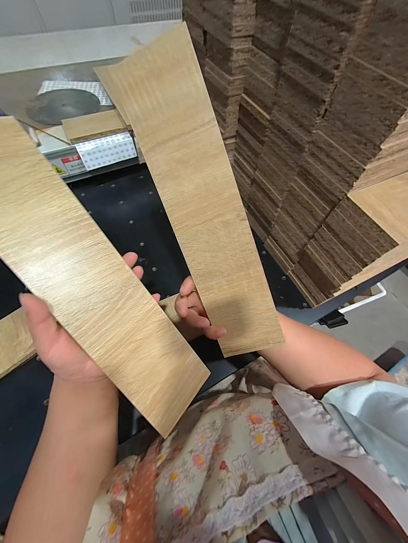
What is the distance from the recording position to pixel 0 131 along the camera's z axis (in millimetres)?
212

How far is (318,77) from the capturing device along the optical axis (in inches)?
10.31

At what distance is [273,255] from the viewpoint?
0.493 meters

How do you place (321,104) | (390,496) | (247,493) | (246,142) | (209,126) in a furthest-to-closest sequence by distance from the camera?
(246,142), (321,104), (209,126), (247,493), (390,496)

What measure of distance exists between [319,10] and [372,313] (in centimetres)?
168.5

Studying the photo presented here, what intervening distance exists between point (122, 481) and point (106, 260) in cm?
21.3

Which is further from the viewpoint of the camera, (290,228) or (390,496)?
(290,228)

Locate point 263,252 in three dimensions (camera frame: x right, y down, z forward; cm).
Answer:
(14.3, -4.5, 50.2)

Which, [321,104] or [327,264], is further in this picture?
[327,264]

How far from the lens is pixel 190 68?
212 millimetres

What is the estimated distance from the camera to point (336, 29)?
8.85 inches

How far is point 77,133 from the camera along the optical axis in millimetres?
494

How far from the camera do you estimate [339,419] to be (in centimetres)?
19.3

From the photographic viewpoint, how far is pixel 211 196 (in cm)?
24.7

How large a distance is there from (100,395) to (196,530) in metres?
0.145

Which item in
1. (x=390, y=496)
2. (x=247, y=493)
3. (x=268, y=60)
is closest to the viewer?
(x=390, y=496)

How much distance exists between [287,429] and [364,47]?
0.397 meters

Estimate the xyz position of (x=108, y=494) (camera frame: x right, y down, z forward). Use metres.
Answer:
(-0.078, 0.182, 0.170)

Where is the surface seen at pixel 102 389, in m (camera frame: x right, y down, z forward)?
(-0.115, 0.133, 0.235)

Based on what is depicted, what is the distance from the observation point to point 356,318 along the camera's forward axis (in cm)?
145.3

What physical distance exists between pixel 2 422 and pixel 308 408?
1.505 feet

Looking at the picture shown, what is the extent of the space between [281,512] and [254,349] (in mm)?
157

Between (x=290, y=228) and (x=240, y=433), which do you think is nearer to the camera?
(x=240, y=433)
